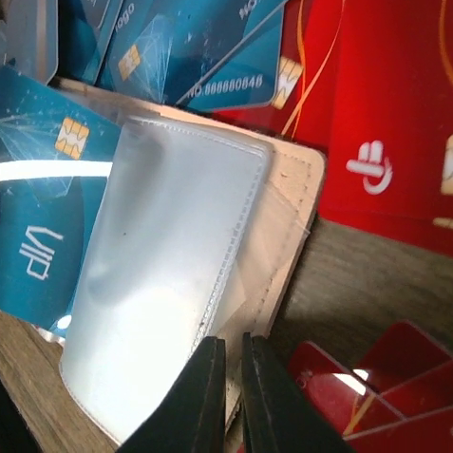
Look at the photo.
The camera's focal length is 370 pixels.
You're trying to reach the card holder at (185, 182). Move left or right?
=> left
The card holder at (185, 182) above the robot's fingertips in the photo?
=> yes
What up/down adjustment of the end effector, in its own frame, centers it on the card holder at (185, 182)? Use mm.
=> up 39 mm
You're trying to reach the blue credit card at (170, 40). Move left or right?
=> left
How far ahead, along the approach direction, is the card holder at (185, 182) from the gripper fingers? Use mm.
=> about 25 mm
